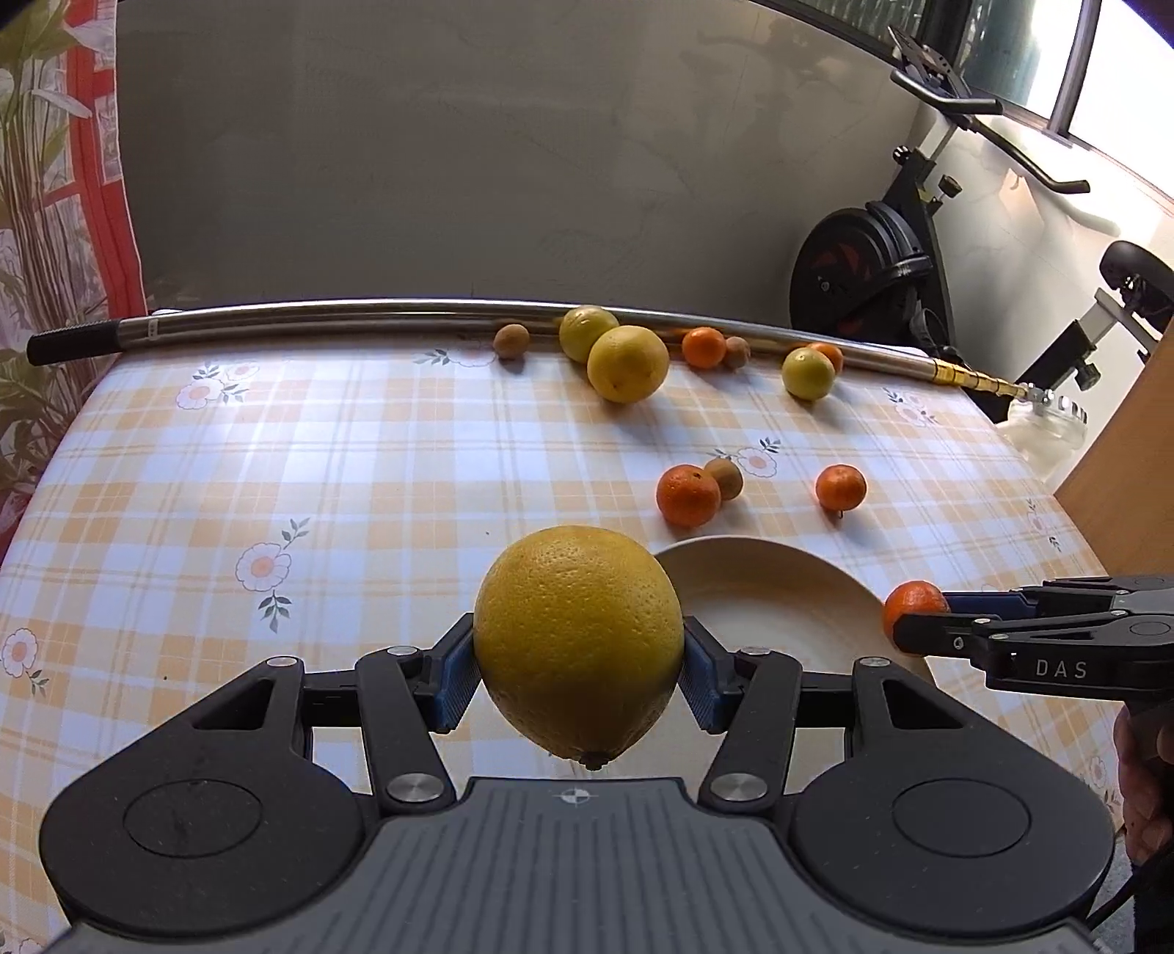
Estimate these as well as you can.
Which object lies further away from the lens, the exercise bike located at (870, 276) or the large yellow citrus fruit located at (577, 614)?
exercise bike
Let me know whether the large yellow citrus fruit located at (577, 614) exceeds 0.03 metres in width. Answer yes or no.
Yes
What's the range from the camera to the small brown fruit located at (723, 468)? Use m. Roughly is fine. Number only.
0.33
